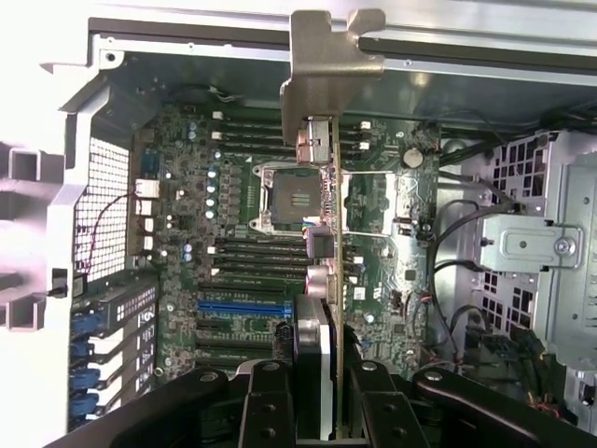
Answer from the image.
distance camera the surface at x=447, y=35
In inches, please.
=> 9.3 inches
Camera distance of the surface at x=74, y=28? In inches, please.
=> 8.8 inches
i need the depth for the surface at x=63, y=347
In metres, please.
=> 0.234 metres
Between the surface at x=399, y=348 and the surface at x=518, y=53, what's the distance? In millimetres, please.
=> 290 millimetres
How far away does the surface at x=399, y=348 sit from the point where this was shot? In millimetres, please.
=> 391 millimetres
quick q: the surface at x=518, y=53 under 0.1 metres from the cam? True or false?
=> false
